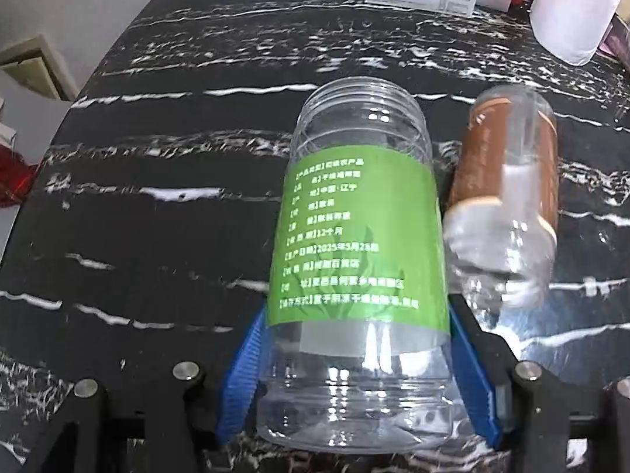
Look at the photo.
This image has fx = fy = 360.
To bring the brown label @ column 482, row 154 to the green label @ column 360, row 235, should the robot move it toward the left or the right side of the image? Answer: left
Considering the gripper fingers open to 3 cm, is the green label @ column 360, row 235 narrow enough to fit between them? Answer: no
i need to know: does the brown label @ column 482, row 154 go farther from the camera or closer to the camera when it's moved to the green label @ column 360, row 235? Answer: closer
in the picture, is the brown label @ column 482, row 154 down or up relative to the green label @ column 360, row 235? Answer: up
